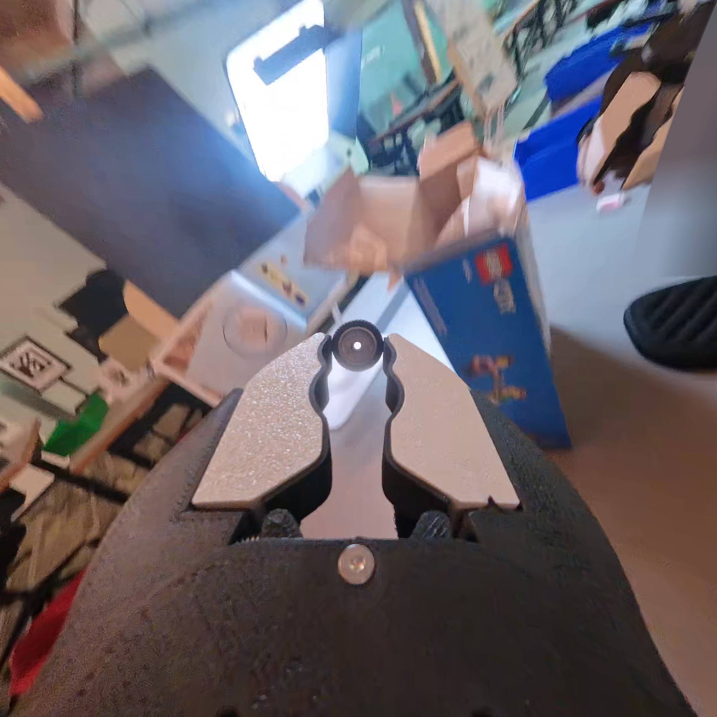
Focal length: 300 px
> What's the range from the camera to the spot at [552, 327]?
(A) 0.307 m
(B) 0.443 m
B
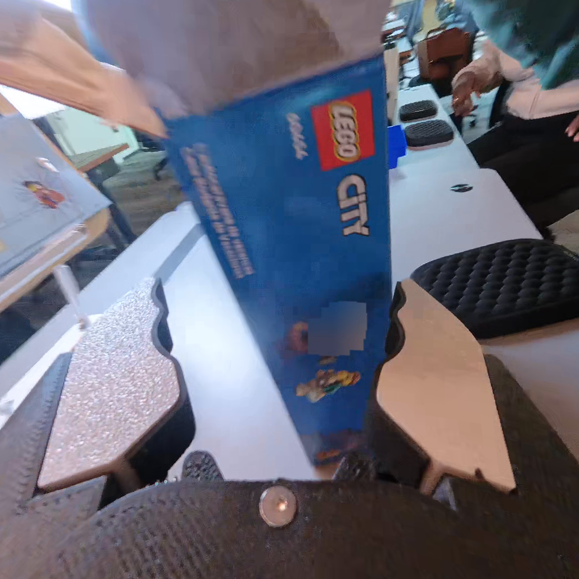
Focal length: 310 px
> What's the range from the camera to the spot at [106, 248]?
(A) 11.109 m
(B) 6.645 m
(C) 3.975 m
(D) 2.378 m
D
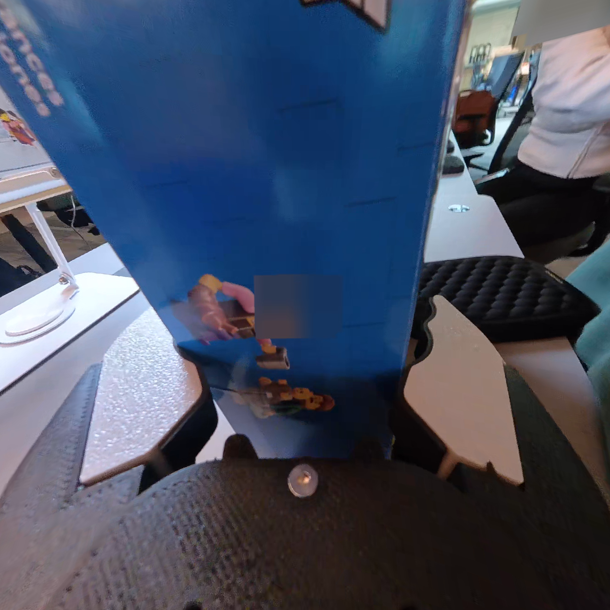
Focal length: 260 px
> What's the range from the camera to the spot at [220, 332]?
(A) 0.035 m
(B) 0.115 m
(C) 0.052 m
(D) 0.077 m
D
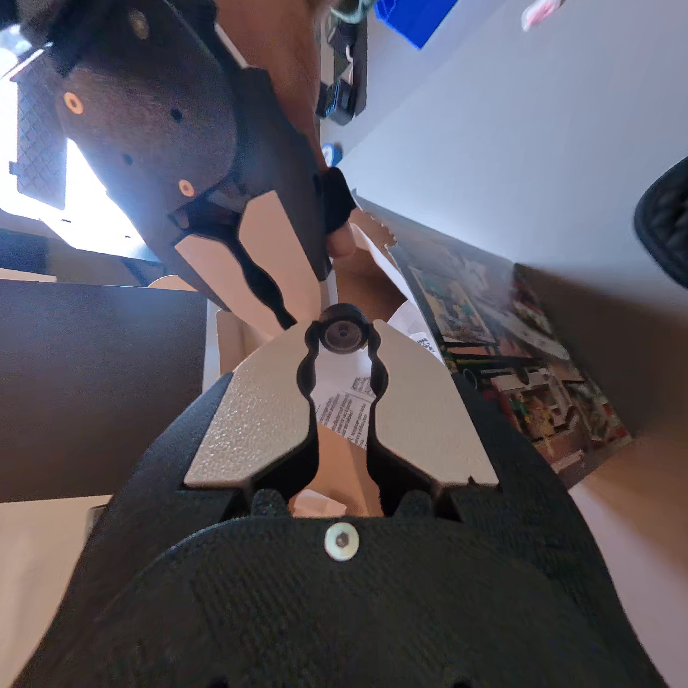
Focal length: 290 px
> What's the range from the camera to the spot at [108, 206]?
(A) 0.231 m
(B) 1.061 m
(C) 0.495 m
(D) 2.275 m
C
